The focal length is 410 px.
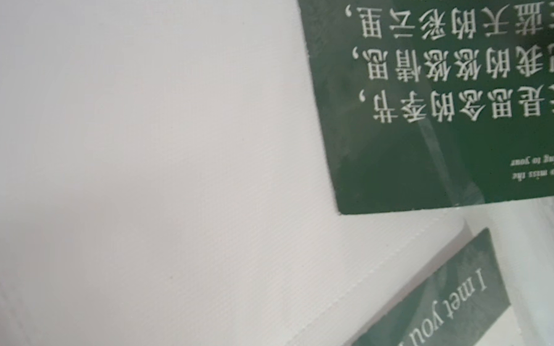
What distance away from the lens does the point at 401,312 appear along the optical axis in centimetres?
16.1

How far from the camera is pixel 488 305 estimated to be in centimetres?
20.2

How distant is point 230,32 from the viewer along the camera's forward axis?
0.141m

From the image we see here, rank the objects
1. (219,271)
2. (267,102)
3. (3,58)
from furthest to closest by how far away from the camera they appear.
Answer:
(267,102), (219,271), (3,58)

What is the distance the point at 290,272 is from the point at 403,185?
67 mm

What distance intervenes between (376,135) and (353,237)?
1.61 inches

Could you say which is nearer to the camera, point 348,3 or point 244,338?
point 244,338

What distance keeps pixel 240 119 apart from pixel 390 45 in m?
0.083

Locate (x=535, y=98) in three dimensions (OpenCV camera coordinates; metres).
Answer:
(0.099, -0.026, 0.203)

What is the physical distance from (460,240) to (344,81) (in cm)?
8.4

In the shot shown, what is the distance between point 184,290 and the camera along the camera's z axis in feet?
0.349

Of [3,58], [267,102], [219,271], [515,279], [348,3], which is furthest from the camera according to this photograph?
[515,279]

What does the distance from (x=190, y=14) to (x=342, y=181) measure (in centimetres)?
7.5

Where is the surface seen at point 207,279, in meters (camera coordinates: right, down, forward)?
(-0.019, 0.028, 0.112)

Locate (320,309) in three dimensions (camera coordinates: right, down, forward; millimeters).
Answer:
(13, 41, 136)

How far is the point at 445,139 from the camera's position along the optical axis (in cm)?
19.6

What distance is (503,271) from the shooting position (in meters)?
0.218

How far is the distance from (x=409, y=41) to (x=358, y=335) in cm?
11.4

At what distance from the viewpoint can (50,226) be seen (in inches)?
3.36

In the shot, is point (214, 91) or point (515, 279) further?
point (515, 279)

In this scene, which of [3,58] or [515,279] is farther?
[515,279]

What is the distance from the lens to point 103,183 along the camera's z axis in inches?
3.81

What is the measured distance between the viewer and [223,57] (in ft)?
0.445
